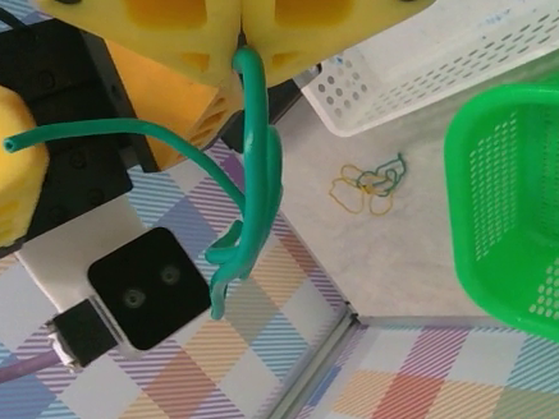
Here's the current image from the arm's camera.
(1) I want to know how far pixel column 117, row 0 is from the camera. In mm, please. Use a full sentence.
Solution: Looking through the camera, pixel column 117, row 0 is about 65 mm away.
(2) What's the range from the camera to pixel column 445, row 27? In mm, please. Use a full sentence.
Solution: The distance between the lens and pixel column 445, row 27 is 471 mm.
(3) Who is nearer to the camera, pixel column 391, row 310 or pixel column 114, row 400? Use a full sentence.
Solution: In the depth comparison of pixel column 391, row 310 and pixel column 114, row 400, the closer one is pixel column 114, row 400.
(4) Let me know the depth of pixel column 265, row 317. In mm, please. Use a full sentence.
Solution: Pixel column 265, row 317 lies at roughly 868 mm from the camera.
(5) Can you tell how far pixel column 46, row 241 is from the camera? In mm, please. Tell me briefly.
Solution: Pixel column 46, row 241 sits 184 mm from the camera.
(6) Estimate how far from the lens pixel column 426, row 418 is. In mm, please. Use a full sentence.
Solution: Pixel column 426, row 418 appears at a camera distance of 657 mm.
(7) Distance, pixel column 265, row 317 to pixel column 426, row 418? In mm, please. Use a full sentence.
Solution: The distance from pixel column 265, row 317 to pixel column 426, row 418 is 317 mm.
